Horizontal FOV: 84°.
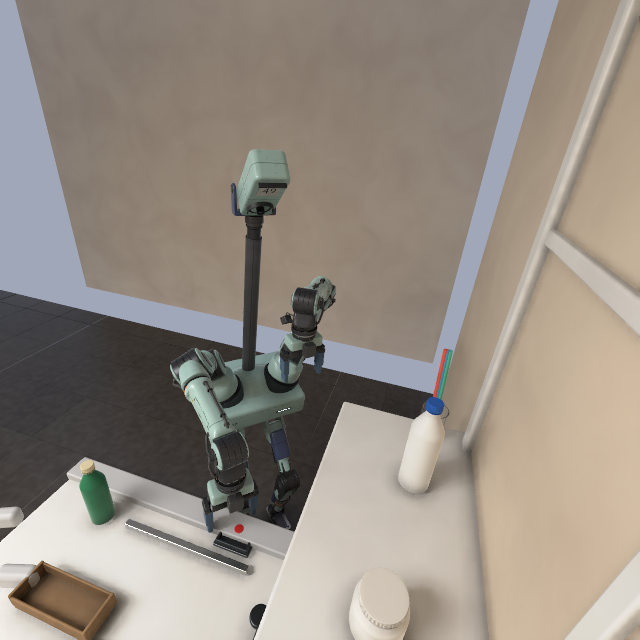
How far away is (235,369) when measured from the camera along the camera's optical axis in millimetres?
1482

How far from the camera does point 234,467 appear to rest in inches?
30.07

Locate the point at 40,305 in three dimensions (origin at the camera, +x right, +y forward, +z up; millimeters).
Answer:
(-2855, 3626, 148)

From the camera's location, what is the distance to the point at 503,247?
3.412 ft

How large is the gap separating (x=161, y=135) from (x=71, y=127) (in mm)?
974

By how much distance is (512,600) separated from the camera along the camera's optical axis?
52.3 cm

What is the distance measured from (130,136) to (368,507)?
358.9 cm

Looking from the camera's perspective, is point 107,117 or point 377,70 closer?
point 377,70

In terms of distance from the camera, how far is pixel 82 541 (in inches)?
31.97

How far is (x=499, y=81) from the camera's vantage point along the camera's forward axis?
2236 mm

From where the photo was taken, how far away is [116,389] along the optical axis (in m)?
2.597

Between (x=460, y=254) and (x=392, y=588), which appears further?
(x=460, y=254)

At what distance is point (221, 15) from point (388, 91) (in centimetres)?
132.3

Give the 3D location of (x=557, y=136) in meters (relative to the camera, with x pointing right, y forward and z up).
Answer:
(0.509, 0.761, 0.393)

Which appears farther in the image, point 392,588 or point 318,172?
point 318,172

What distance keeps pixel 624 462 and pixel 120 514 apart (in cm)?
100.7

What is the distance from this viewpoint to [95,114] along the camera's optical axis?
3.144 meters

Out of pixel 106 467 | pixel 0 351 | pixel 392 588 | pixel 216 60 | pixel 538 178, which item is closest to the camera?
pixel 392 588

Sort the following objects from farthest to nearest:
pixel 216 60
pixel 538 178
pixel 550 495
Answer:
pixel 216 60 → pixel 538 178 → pixel 550 495

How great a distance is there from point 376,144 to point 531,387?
2420 millimetres

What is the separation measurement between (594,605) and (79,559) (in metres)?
0.939

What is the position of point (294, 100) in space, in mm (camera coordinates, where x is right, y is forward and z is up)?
(-189, 2627, 1624)

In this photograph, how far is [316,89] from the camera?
255.4cm
